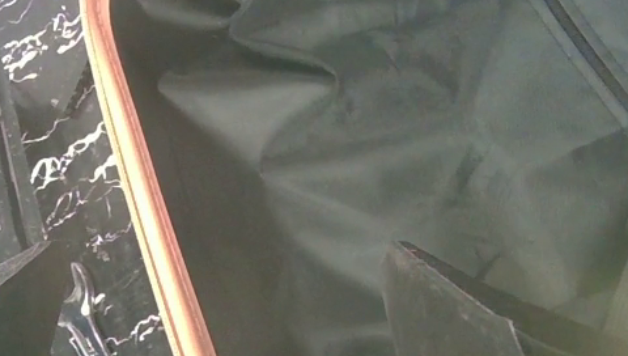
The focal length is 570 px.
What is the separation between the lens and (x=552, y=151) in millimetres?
277

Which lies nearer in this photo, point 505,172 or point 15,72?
point 505,172

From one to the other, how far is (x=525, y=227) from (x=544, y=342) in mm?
200

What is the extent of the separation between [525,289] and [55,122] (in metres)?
0.39

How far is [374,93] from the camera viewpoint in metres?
0.32

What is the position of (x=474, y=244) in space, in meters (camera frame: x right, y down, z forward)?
(0.074, 0.031, 0.281)

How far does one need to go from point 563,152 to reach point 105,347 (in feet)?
1.03

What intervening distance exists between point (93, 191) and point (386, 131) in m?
0.25

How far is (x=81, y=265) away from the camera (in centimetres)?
42.2

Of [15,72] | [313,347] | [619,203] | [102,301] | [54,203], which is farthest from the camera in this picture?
[15,72]

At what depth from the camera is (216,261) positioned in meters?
0.28

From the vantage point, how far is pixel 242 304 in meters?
0.28

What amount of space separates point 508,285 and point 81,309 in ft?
0.98

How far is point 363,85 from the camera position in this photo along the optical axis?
326 mm

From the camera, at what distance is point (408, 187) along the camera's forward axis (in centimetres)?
30.0

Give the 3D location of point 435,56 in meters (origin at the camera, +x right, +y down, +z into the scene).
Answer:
(0.062, -0.063, 0.309)

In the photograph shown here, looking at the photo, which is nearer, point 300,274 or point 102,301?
point 300,274

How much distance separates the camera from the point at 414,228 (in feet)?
0.97

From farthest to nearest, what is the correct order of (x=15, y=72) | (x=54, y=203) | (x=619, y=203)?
(x=15, y=72) → (x=54, y=203) → (x=619, y=203)

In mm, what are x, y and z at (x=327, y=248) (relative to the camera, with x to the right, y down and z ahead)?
(6, 38, 311)

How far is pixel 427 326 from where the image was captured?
11.8 centimetres

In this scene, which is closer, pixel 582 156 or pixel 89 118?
pixel 582 156

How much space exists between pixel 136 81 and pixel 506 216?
0.682 ft
